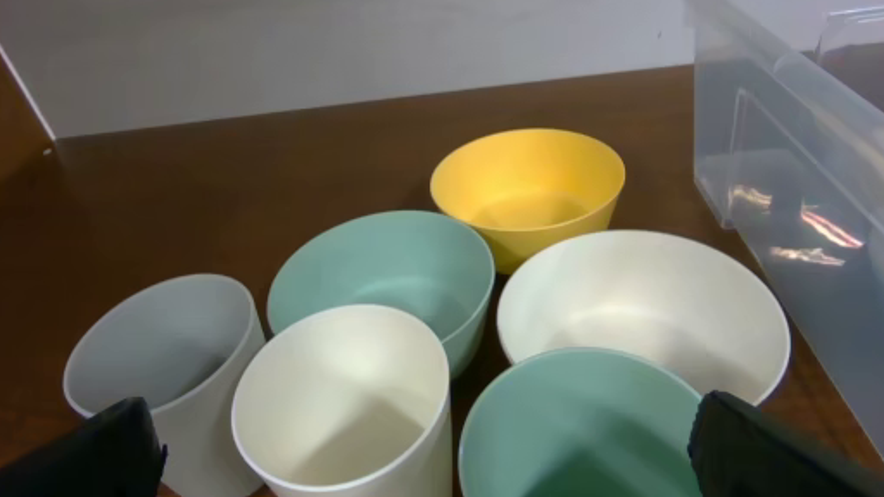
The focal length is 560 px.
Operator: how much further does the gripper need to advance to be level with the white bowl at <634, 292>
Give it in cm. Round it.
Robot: 18 cm
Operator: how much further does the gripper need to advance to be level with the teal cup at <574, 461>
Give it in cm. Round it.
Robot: 8 cm
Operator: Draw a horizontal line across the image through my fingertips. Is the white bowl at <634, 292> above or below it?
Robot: above
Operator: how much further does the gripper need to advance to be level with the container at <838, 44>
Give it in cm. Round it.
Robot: 30 cm
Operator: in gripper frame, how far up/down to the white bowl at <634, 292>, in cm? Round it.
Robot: 9 cm down
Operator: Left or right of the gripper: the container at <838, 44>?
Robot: right
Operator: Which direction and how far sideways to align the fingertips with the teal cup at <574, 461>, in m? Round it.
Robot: 0.05 m to the right
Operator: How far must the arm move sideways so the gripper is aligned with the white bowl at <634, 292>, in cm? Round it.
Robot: 11 cm to the right
